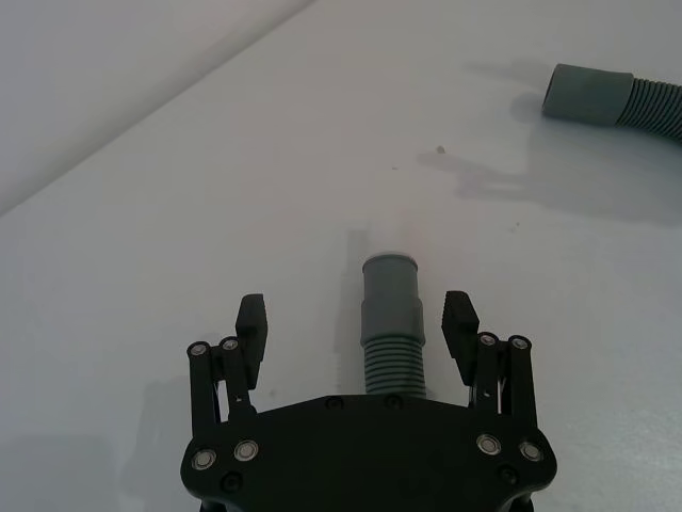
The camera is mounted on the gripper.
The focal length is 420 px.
Q: how far is it the surface at <238, 448> to the surface at <476, 421>
(Unit: cm) Digits only.
A: 6
Q: Determine the distance from the surface at <209, 495> to the surface at <242, 402>. (Unit: cm) Digits only.
A: 3
Q: From the camera's viewpoint, is the surface at <242, 402> closer in than the surface at <209, 495>? Return a boolean.
A: false
